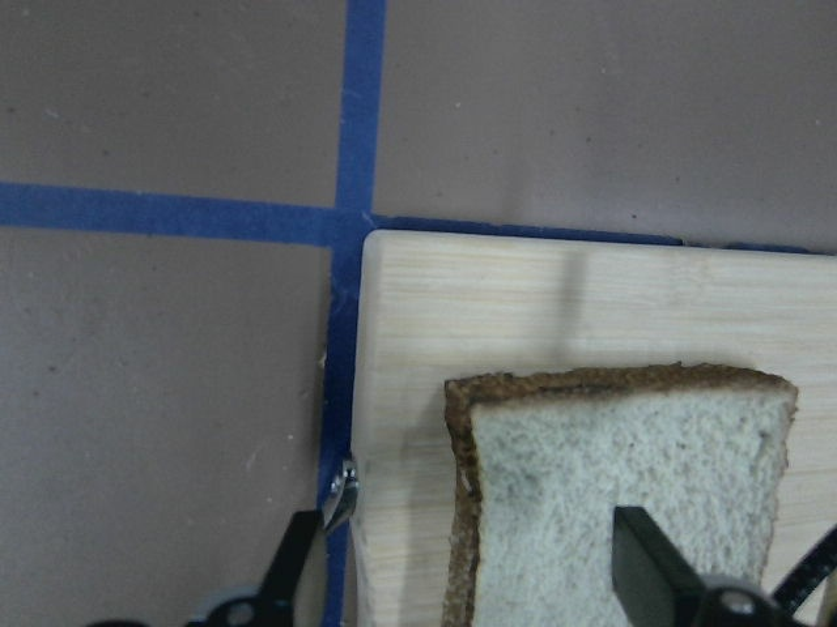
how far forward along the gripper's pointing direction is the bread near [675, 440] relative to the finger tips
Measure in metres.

0.012 m.

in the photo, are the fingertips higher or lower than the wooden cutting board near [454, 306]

Lower.

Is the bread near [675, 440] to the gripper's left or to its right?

Right.

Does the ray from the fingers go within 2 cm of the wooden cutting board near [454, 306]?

Nope.

